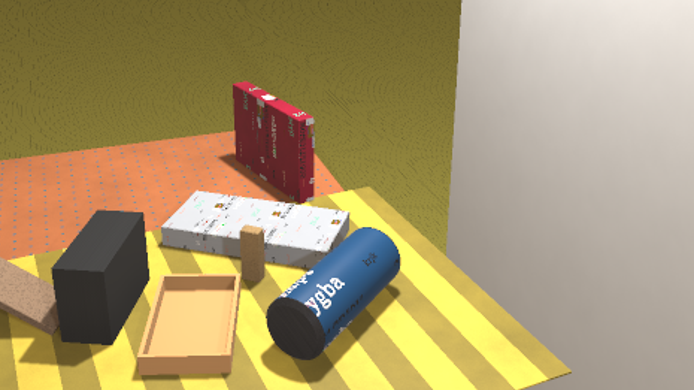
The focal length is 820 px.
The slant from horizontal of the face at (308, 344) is 89 deg.
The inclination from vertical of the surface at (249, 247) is 0 deg.
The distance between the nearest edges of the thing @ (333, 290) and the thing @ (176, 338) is 3cm.
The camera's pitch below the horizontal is 27 deg.
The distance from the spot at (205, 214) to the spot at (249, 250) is 10cm.
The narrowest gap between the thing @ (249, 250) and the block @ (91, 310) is 8cm.
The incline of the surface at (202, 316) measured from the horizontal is 0 deg.
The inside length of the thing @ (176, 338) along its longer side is 10cm.
